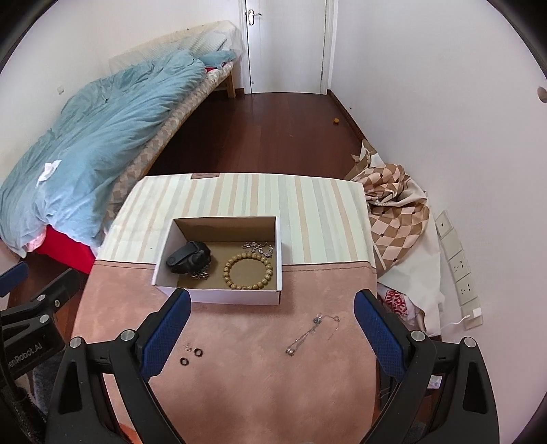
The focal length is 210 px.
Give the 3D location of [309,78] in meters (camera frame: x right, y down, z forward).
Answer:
(0.419, -1.713, 1.867)

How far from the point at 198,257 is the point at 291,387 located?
0.801 feet

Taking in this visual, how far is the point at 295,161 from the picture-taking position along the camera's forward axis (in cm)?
123.7

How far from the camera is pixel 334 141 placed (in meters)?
1.389

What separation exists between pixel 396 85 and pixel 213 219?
1151mm

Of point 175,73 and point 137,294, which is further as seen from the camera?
point 175,73

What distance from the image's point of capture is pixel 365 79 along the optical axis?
1.089m

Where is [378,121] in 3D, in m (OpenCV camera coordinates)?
(0.663, -0.691, 1.063)

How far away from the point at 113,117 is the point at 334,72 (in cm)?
212.3

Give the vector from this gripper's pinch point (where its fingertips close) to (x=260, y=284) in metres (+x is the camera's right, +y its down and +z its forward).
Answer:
(-0.019, 0.046, 0.198)

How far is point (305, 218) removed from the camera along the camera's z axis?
0.413 meters

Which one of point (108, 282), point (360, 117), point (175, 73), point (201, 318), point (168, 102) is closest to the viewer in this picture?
point (201, 318)

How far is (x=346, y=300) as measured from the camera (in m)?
0.316

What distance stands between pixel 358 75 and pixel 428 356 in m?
1.791

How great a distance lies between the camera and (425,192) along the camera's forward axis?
718mm

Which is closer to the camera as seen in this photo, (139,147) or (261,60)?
(139,147)

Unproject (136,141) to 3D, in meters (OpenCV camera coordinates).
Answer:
(-0.432, -0.288, 0.525)

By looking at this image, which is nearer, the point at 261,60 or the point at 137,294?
the point at 137,294

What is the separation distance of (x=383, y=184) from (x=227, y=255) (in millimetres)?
670

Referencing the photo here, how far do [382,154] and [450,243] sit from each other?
2.395ft

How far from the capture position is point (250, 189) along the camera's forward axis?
461 mm

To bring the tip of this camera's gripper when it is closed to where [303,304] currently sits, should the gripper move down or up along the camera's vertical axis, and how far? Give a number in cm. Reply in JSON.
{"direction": "down", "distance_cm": 7.7}

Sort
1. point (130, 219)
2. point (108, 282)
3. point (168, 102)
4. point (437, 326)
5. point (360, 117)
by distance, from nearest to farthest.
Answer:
1. point (108, 282)
2. point (130, 219)
3. point (437, 326)
4. point (168, 102)
5. point (360, 117)

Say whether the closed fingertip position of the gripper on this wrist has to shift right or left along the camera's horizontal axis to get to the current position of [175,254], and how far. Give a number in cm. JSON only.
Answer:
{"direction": "left", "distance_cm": 14.7}

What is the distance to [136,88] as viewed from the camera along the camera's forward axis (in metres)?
1.008

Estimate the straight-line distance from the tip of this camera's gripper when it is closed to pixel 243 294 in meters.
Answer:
0.155

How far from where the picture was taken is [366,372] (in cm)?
24.5
